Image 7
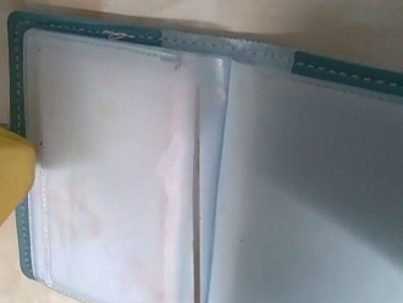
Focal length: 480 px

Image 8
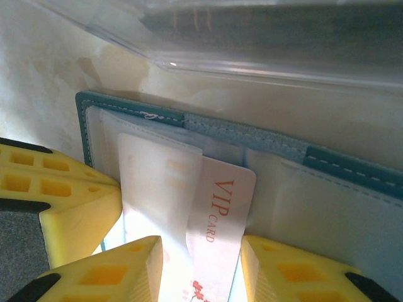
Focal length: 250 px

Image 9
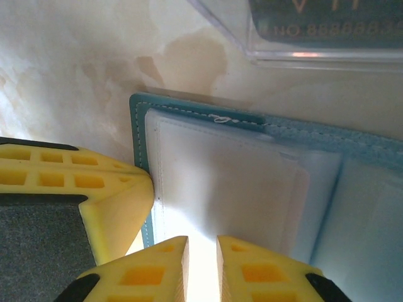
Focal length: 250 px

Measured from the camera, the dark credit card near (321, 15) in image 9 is 0.06 m away.
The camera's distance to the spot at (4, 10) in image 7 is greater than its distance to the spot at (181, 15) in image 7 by 0.03 m.
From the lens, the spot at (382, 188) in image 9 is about 0.06 m away.
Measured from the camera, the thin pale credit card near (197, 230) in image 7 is 0.14 m away.
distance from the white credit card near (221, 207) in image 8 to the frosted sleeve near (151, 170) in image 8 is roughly 0.03 m
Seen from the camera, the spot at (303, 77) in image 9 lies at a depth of 0.07 m.
